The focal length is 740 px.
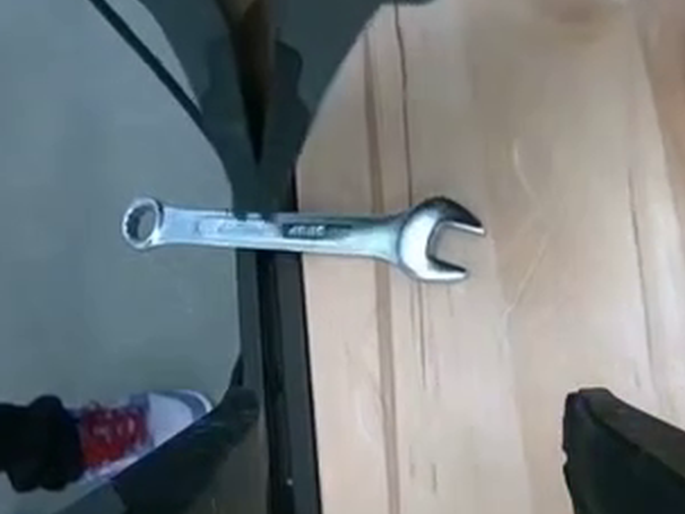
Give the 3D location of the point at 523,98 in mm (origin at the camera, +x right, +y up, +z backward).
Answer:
(48, 42, -195)

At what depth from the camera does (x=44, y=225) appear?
4.061 ft

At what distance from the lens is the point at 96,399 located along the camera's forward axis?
111.5cm

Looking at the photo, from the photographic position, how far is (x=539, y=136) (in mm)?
191

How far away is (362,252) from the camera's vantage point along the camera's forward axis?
0.197m

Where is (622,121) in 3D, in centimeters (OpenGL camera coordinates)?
(7.0, 3.4, -18.4)

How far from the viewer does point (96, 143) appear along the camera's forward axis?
1241 millimetres

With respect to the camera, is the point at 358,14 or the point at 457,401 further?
the point at 457,401

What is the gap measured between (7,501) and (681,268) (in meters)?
1.185

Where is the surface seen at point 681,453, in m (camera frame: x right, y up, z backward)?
(0.037, -0.022, -0.079)

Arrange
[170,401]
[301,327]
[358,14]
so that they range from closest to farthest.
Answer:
1. [358,14]
2. [301,327]
3. [170,401]

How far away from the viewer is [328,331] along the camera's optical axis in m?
0.198

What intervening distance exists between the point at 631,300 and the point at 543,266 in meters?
0.022

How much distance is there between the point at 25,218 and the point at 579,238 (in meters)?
1.232

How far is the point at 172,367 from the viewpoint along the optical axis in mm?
1086

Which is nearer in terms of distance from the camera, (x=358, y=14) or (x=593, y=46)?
(x=358, y=14)

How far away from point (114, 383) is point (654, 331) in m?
1.049

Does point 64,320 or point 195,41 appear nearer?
point 195,41

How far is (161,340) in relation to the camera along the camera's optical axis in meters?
1.106

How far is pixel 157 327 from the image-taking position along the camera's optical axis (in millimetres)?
1113

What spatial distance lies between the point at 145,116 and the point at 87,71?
165 millimetres

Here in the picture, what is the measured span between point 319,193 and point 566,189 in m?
0.067

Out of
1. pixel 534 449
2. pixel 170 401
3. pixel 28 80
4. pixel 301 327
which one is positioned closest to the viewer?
pixel 534 449
